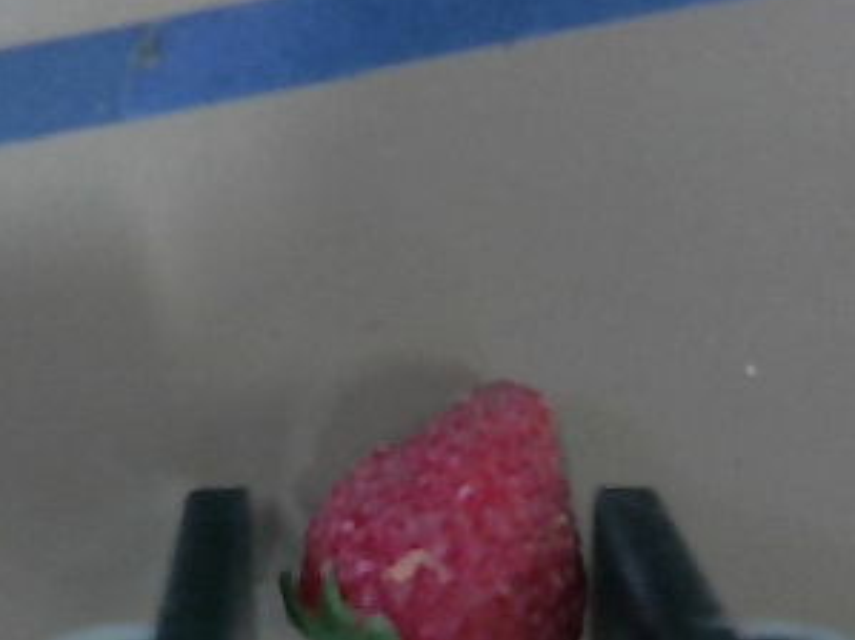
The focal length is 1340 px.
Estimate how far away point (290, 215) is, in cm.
14.7
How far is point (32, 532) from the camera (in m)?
0.153
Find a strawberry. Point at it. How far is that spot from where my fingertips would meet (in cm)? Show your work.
Where the fingertips would meet: pixel (428, 572), depth ≈ 15.9 cm
Strawberry: pixel (438, 581), depth ≈ 13.1 cm
Forward = object depth − fingertip depth = 13.1 − 15.9 = -2.8 cm
Right of the fingertips ≈ -0.1 cm
Down from the fingertips ≈ -0.6 cm
Distance = √(forward² + right² + down²) = √((-2.8)² + (-0.1)² + (-0.6)²) = 2.9 cm
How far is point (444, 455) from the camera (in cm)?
14.1
